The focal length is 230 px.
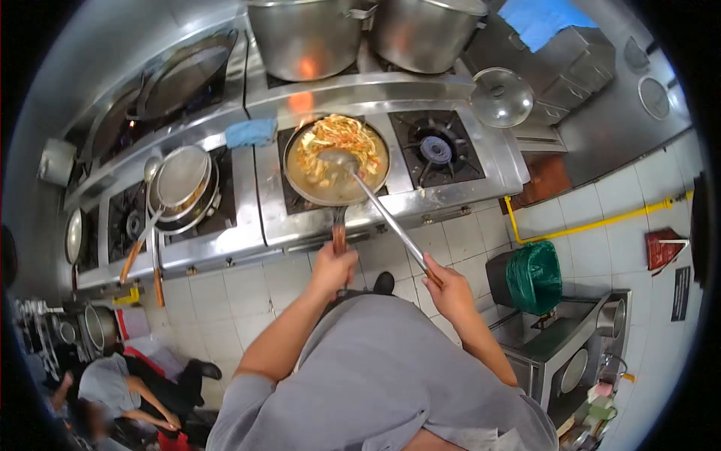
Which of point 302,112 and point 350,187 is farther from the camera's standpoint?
point 302,112

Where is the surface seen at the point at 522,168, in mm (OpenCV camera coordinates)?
(687, -250, 752)

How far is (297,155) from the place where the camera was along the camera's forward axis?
630 millimetres

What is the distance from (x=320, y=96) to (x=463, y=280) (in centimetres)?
78.6

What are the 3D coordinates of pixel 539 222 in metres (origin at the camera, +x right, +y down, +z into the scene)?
(1.243, -0.041, 1.212)

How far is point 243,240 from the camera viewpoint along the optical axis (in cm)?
65.1

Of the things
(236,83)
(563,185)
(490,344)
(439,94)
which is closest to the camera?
(490,344)

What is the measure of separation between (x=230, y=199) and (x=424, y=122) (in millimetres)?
722

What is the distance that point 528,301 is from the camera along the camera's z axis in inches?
41.98

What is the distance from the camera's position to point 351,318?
419 mm

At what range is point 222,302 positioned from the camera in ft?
4.409

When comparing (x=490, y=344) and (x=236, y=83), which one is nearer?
(x=490, y=344)

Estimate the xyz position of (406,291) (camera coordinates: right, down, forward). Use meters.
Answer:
(0.301, 0.375, 1.323)

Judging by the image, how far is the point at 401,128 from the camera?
0.742 m

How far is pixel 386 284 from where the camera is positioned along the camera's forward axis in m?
1.411

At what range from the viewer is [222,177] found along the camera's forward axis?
67.1 centimetres

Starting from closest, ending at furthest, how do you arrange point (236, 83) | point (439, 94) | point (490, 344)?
point (490, 344) → point (236, 83) → point (439, 94)

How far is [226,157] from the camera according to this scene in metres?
0.674

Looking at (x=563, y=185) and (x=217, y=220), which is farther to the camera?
(x=563, y=185)

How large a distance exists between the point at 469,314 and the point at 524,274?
3.410 ft

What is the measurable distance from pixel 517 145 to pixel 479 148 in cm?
20.0

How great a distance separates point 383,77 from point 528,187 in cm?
118.9

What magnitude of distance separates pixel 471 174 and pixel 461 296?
1.669ft
